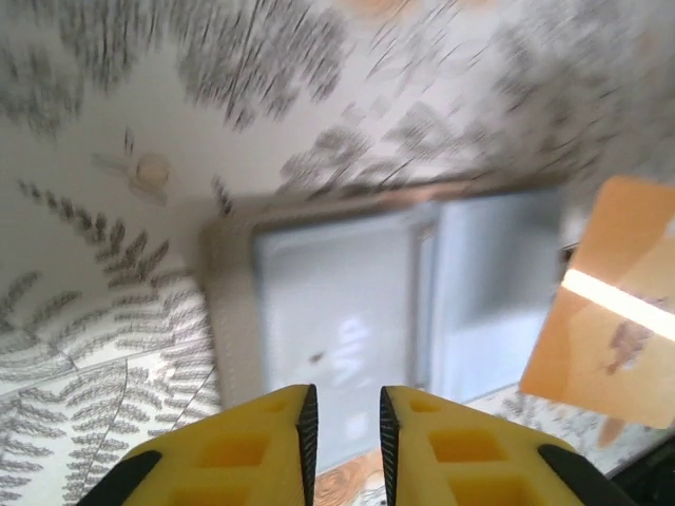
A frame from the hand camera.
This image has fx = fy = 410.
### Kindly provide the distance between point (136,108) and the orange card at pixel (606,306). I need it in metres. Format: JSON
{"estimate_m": 0.153}

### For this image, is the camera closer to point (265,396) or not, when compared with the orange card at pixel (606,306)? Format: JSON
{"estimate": true}

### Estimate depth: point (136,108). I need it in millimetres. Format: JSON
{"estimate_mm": 99}

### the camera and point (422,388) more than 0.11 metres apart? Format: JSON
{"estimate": true}

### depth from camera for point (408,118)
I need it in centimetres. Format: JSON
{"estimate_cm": 14.0}

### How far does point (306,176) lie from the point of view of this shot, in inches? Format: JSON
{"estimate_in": 5.0}

